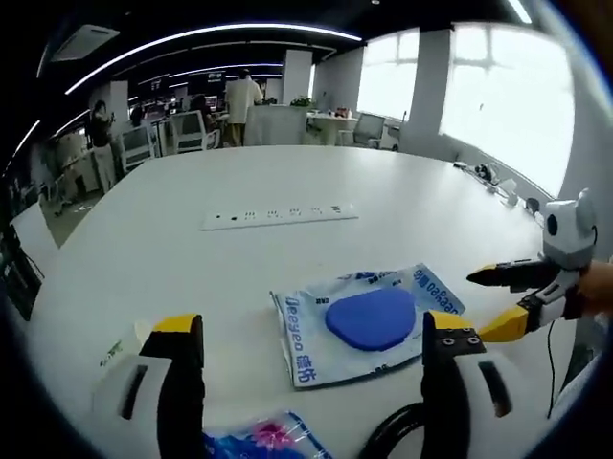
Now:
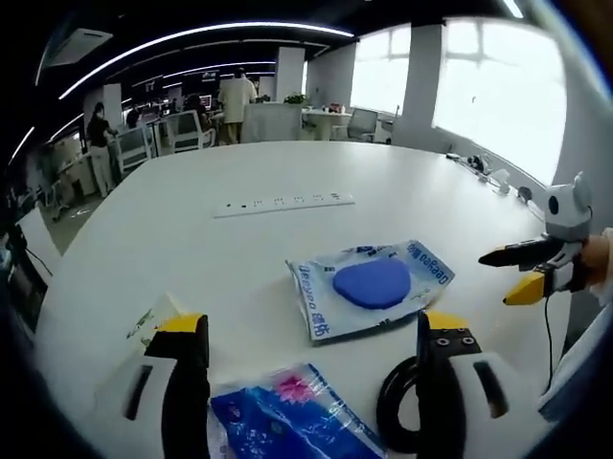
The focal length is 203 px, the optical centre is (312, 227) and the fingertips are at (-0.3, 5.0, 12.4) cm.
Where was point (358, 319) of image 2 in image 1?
[351, 364]
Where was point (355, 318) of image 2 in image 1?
[348, 362]
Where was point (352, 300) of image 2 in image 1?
[346, 340]
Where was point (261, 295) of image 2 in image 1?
[246, 326]
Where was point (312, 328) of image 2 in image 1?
[296, 373]
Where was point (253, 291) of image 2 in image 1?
[235, 321]
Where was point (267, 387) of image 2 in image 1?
[241, 436]
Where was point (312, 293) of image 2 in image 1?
[300, 331]
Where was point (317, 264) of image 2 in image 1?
[308, 295]
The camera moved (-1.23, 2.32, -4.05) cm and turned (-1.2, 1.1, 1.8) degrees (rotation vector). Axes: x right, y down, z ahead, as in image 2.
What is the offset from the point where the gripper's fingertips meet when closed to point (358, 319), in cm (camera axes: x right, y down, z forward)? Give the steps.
Match in image 1: (351, 364)
Lens distortion: too large to triangulate
Depth by eye: about 19.9 cm
Right of the camera: about 5.0 cm
Down from the camera: about 10.0 cm
From the fingertips = (right, down, depth) - fingertips = (5.0, 10.0, 19.9) - (-0.3, 5.0, 12.4) = (5.3, 5.0, 7.5) cm
Between the fingers? no
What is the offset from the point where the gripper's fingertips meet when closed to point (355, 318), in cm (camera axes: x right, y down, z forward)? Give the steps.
Match in image 1: (348, 362)
Lens distortion: too large to triangulate
Depth by eye: about 20.0 cm
Right of the camera: about 4.7 cm
Down from the camera: about 9.9 cm
From the fingertips = (right, down, depth) - fingertips = (4.7, 9.9, 20.0) - (-0.3, 5.0, 12.4) = (5.0, 4.9, 7.6) cm
Between the fingers? no
